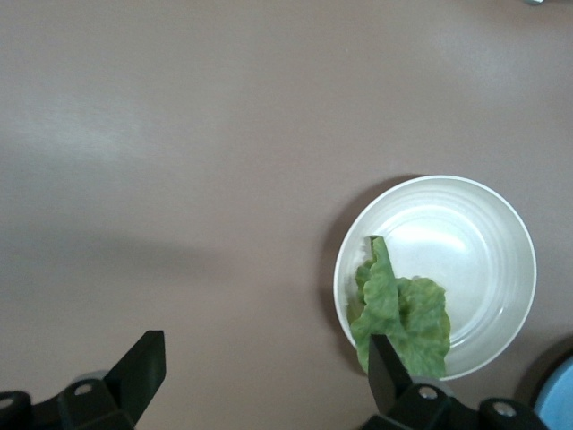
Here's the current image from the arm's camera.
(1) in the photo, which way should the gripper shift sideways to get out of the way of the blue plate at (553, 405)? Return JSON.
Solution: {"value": "left"}
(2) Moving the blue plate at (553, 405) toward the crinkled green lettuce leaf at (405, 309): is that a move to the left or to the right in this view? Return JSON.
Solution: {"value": "left"}
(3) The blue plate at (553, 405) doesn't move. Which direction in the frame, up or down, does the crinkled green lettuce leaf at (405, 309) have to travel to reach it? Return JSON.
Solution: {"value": "down"}
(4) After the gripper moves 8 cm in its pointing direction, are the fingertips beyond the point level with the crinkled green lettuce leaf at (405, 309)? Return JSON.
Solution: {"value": false}
